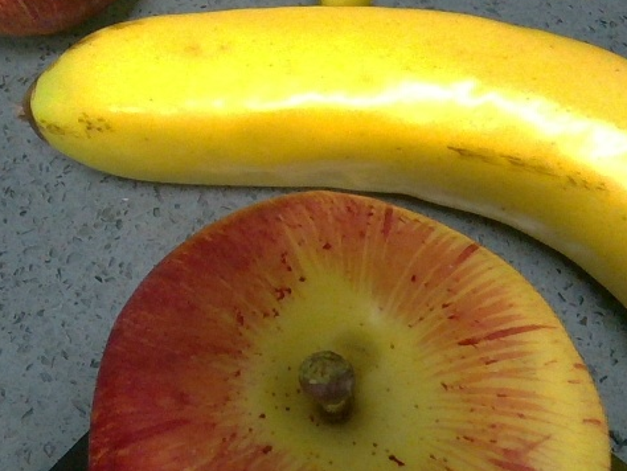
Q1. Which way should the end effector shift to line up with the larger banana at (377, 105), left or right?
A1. right

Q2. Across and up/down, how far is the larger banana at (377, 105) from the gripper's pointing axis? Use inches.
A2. right: 0.5, up: 1.8

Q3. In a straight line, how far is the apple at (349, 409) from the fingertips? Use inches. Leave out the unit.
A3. 1.4

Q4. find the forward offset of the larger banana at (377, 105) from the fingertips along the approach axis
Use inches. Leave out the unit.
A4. 1.5

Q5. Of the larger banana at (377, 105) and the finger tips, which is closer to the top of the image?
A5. the larger banana at (377, 105)

